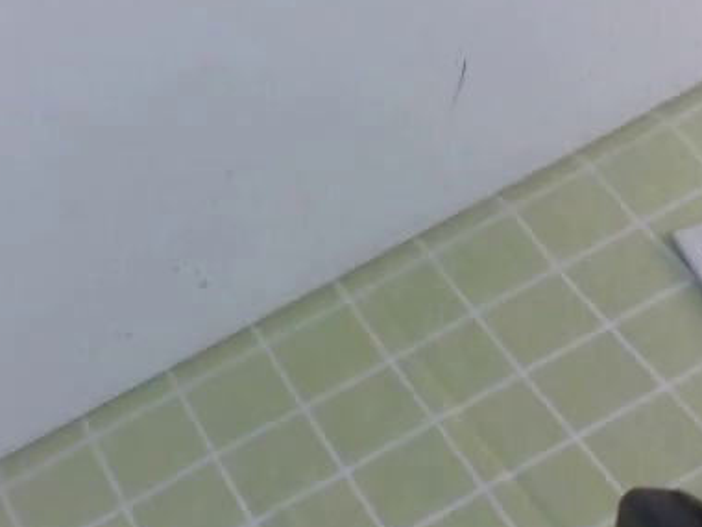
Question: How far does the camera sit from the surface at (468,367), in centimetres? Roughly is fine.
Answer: 57 cm

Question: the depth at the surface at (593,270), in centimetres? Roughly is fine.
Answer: 60 cm

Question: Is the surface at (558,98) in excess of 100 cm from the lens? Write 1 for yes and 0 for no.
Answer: 0

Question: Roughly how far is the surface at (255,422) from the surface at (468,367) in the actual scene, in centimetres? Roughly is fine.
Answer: 11 cm

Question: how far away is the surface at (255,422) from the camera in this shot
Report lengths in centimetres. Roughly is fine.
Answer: 56 cm

